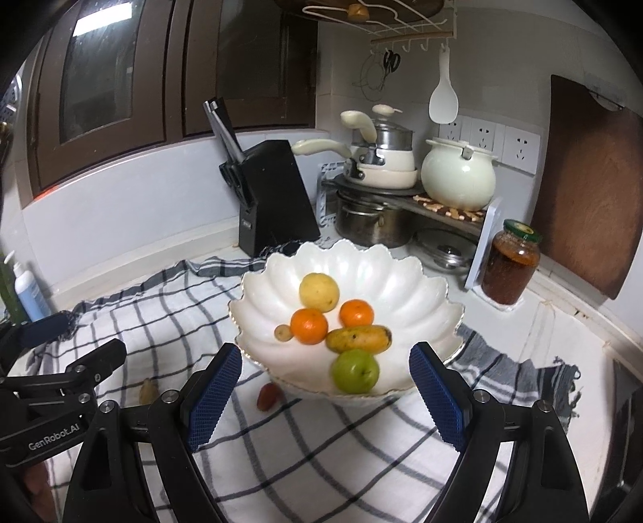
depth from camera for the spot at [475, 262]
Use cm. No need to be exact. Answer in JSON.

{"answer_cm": 38}

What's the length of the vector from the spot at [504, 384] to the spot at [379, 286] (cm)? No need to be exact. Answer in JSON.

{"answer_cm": 25}

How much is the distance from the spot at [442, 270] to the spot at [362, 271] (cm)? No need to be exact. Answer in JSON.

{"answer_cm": 21}

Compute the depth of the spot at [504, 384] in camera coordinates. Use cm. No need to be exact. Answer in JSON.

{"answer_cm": 24}

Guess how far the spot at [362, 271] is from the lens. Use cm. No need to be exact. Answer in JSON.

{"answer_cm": 41}

